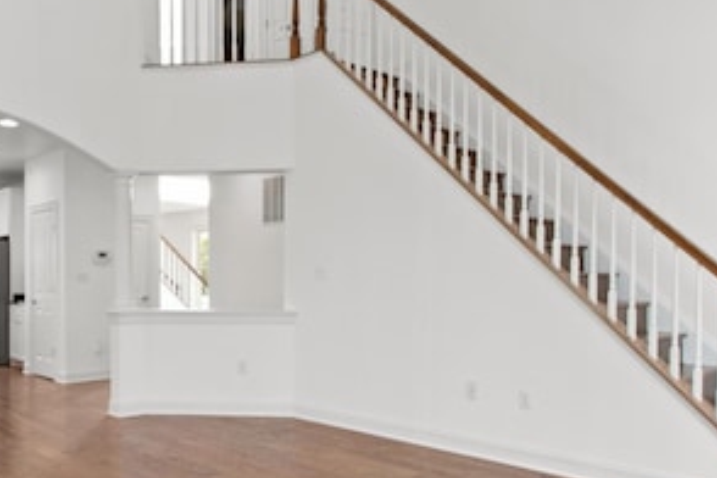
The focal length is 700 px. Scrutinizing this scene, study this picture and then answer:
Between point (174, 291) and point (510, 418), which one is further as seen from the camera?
point (174, 291)

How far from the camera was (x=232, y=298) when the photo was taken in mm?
8154

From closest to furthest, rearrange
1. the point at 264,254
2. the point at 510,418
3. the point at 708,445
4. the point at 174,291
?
the point at 708,445 → the point at 510,418 → the point at 264,254 → the point at 174,291

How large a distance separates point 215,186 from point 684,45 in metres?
5.22

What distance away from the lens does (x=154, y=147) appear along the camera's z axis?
6.14m

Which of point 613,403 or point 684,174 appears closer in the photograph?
point 613,403

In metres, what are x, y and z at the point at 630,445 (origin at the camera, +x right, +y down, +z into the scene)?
(1.57, 1.21, 4.11)

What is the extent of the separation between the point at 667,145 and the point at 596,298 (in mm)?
1470

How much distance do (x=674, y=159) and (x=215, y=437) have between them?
3846 mm

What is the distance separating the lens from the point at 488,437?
15.6 feet

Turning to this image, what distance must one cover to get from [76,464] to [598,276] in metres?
3.70

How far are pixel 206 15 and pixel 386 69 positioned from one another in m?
2.82

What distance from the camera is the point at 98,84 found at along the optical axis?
5.93 metres

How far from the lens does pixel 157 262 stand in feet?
32.0

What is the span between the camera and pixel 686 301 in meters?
4.74

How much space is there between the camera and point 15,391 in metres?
7.17

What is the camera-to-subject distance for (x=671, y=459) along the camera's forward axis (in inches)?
155

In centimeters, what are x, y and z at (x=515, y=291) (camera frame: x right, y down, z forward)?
(103, 36, 469)

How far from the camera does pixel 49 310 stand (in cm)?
822

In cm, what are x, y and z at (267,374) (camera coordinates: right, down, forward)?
(-82, 120, 603)

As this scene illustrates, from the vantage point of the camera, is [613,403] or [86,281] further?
[86,281]

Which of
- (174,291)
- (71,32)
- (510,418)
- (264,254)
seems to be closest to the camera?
(510,418)

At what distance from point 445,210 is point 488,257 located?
504mm
